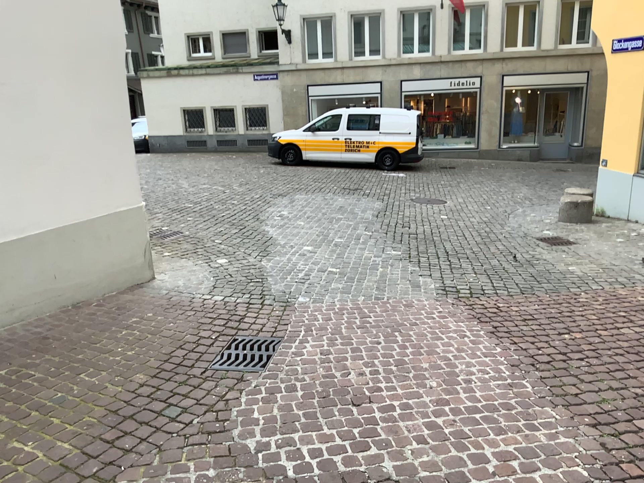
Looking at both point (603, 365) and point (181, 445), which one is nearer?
point (181, 445)

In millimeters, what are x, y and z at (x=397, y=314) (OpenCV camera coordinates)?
(690, 620, 4551)

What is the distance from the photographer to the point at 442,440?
267cm

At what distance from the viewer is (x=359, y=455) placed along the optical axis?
8.36 feet

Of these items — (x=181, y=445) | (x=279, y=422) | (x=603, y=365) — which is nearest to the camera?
(x=181, y=445)

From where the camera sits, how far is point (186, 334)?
4109mm

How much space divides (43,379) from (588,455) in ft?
10.2

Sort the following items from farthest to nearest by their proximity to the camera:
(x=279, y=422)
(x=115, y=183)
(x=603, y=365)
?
(x=115, y=183) → (x=603, y=365) → (x=279, y=422)

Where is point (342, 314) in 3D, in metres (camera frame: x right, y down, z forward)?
(0.22, 0.62, 4.55)

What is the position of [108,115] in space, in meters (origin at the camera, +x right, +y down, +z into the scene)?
(-1.85, -1.12, 4.74)

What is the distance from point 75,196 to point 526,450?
12.5 ft

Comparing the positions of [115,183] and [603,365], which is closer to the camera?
[603,365]

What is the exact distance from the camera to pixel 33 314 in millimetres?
4223

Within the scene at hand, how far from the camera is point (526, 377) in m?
3.37

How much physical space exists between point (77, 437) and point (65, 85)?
2.90 meters

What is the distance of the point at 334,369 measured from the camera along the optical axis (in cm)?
350

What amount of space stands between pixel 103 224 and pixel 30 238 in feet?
2.23

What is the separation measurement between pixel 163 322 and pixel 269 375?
51.4 inches

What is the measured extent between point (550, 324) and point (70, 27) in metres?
4.59

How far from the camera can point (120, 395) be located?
3.17m

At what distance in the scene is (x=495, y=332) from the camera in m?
4.18

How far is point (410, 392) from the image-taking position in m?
3.18

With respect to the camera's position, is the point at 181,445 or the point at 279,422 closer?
the point at 181,445
